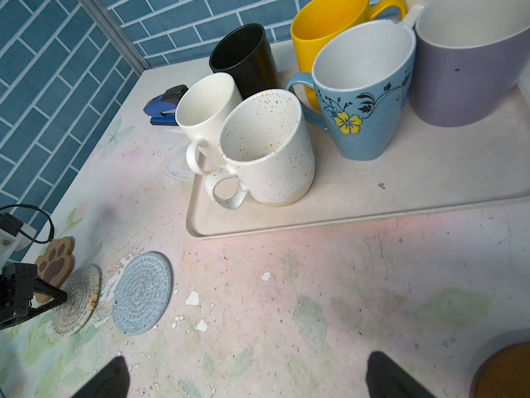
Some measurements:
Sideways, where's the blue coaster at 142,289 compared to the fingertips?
About 14.0 centimeters left, I think.
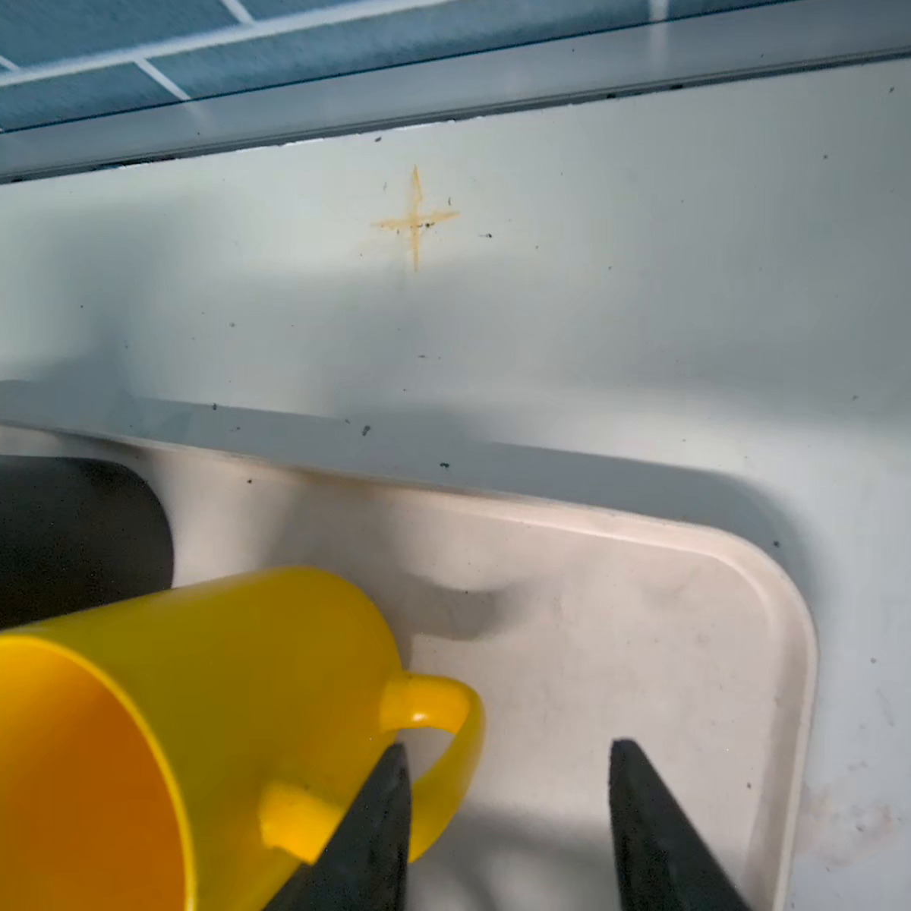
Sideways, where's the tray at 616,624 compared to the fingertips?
About 3.8 centimeters right, I think.
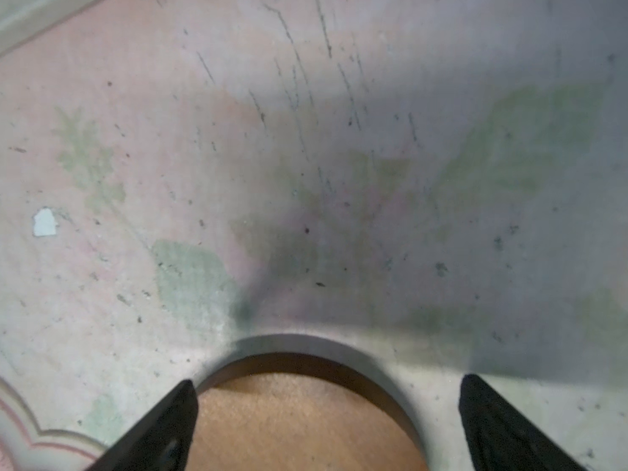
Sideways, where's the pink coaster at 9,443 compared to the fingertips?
About 14.6 centimeters left, I think.
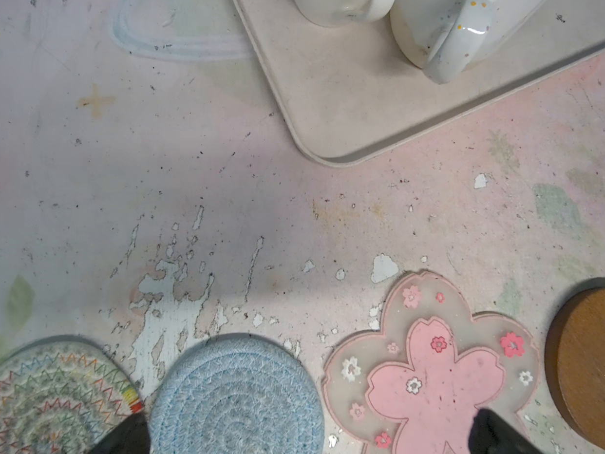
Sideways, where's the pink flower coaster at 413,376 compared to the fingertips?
About 7.4 centimeters right, I think.
